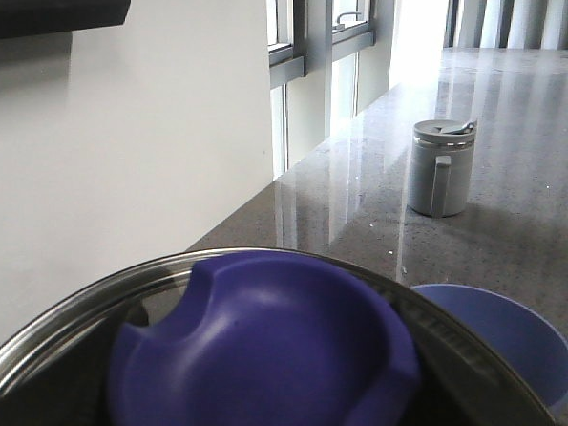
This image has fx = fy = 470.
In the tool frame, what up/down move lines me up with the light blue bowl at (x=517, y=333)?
down: 18.6 cm
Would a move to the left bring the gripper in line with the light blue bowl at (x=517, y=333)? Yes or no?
no
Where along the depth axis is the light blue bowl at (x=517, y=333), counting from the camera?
about 42.1 cm
